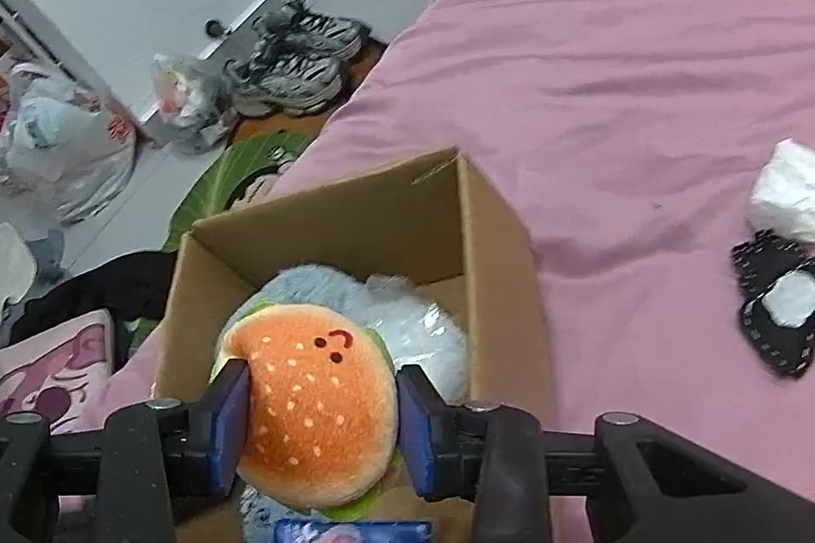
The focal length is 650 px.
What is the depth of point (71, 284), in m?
1.143
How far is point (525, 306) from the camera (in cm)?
26.8
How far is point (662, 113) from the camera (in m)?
0.338
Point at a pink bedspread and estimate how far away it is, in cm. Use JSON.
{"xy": [676, 9], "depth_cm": 36.7}
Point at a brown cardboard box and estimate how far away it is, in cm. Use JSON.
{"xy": [427, 219], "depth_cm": 30.3}
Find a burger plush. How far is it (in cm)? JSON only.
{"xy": [322, 409], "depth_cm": 12.9}
